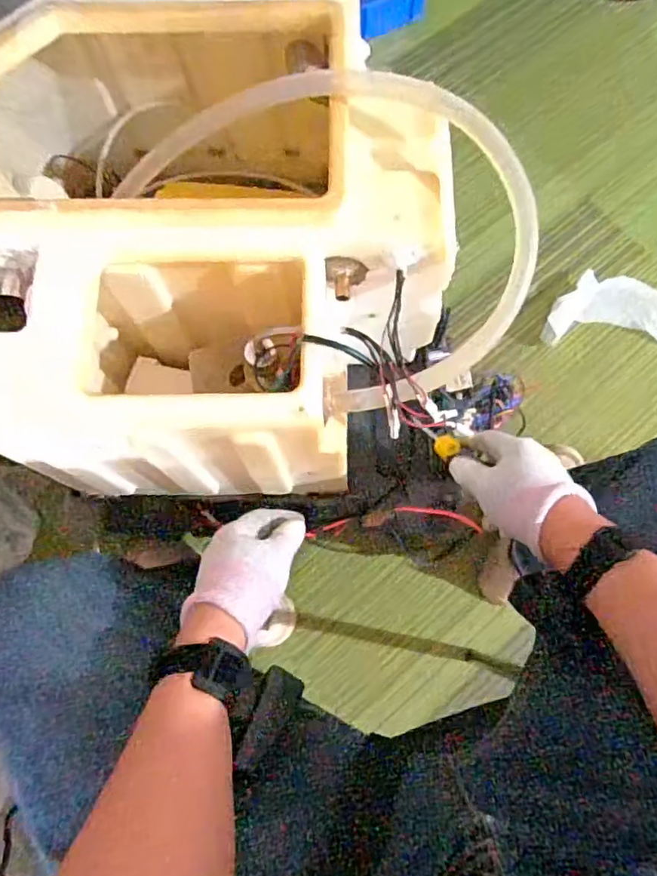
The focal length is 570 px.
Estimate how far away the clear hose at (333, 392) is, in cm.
45.0
